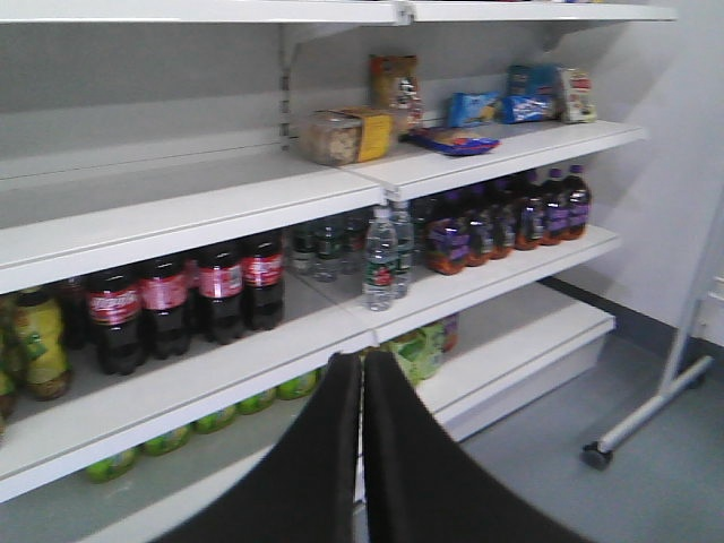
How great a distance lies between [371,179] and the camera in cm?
103.3

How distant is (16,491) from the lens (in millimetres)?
753

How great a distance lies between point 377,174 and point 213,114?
0.352 metres

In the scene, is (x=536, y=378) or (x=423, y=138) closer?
(x=423, y=138)

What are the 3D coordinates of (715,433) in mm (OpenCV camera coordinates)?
(944, 473, 1491)

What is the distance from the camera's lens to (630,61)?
1.677 meters

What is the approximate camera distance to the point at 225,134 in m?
1.143

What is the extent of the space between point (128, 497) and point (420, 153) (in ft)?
2.914

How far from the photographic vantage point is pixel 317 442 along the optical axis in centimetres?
8.1

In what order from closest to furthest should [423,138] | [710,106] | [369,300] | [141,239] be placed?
1. [141,239]
2. [369,300]
3. [423,138]
4. [710,106]

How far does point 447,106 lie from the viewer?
59.70 inches

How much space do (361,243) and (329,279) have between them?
11.3cm

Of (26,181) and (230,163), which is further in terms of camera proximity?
(230,163)

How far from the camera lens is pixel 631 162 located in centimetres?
174.9

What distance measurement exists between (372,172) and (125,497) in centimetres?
75.8

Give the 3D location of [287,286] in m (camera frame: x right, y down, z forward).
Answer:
(-0.164, 0.071, 1.271)

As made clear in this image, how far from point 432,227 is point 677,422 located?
885mm

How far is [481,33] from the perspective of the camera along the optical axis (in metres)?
1.499

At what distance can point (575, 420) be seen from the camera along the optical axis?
5.008 ft

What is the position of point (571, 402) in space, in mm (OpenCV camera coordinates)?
(602, 416, 1598)

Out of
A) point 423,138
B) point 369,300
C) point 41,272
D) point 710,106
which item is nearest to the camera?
point 41,272

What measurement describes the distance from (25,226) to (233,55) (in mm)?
522

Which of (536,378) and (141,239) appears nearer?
(141,239)
